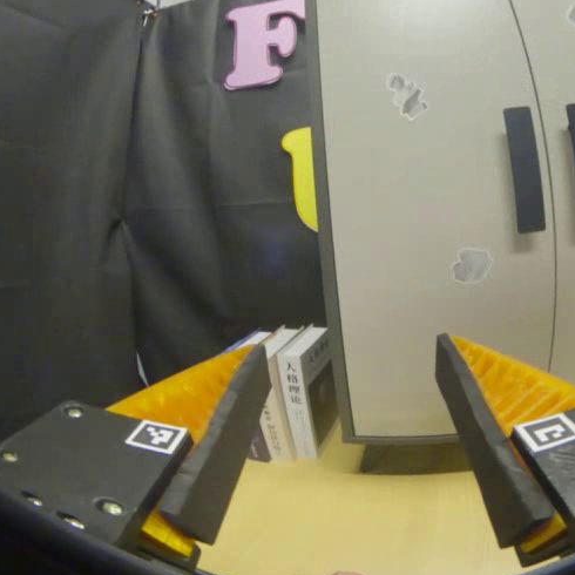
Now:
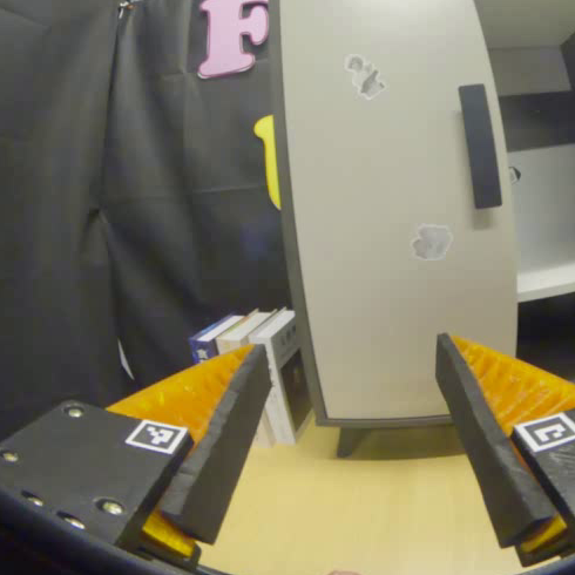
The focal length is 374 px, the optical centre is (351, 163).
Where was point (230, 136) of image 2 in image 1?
[257, 150]
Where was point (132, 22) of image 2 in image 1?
[156, 31]
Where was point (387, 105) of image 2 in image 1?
[430, 125]
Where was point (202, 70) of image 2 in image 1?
[228, 82]
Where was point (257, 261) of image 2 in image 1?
[283, 276]
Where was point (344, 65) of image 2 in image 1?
[385, 83]
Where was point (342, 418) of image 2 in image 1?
[369, 435]
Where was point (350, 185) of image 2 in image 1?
[390, 207]
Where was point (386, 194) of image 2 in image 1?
[427, 216]
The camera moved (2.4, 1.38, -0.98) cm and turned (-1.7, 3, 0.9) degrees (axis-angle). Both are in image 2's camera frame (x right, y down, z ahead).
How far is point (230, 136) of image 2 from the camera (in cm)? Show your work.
In image 1: (257, 150)
Lens distortion: small
With the camera's turn undone = (257, 150) rotated by (1.7, -3, -0.9) degrees = (235, 140)
Parallax in x = 235 - 230 = 5 px, too small to triangulate
Depth by eye ≈ 100.8 cm
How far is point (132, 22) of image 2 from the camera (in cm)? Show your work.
In image 1: (156, 31)
Lens distortion: too large to triangulate
Depth by eye ≈ 105.6 cm
